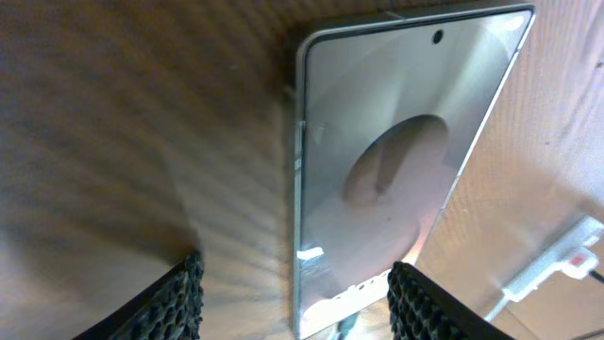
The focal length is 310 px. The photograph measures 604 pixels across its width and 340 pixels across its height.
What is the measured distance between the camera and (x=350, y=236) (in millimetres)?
123

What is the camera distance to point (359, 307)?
18.4cm

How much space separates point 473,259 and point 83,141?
33.3 cm

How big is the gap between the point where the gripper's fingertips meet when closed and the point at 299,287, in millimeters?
40

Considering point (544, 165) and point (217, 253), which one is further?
point (544, 165)

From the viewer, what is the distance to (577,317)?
0.755 meters

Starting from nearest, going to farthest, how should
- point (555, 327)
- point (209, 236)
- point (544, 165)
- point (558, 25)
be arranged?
point (209, 236)
point (558, 25)
point (544, 165)
point (555, 327)

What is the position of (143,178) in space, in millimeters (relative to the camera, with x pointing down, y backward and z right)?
(2, -72, -38)

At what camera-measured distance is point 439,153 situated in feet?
0.378

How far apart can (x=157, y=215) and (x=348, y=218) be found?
0.065 m

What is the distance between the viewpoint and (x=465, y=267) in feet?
1.007

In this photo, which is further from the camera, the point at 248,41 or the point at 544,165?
the point at 544,165

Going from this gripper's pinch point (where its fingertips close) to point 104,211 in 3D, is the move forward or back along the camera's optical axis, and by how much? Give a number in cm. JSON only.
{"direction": "back", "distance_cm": 2.3}

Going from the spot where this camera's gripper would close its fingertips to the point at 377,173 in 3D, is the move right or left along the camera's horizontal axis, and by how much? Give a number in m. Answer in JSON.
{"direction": "right", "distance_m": 0.025}

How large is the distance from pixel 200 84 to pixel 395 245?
122 millimetres

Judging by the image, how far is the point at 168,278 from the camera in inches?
3.09

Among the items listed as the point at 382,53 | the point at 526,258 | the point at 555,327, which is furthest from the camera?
the point at 555,327

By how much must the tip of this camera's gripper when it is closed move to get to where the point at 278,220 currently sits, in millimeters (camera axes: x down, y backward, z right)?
(-16, -12, -8)

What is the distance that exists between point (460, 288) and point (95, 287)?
381mm

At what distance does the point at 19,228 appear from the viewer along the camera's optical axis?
6.4cm

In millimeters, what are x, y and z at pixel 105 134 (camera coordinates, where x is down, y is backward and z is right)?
(-7, -62, -40)

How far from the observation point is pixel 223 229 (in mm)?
96

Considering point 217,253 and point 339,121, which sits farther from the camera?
point 217,253

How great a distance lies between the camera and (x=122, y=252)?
8.1 centimetres

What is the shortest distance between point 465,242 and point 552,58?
0.157 m

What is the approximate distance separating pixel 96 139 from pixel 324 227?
0.073 metres

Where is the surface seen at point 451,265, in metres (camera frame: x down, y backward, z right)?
(0.085, -0.272, 0.131)
